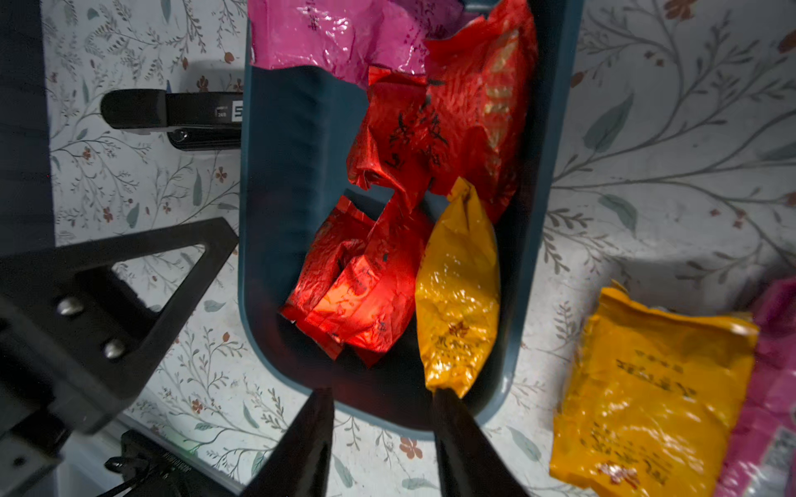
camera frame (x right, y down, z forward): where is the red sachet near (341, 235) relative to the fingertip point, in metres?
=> (-0.032, -0.056, 0.097)
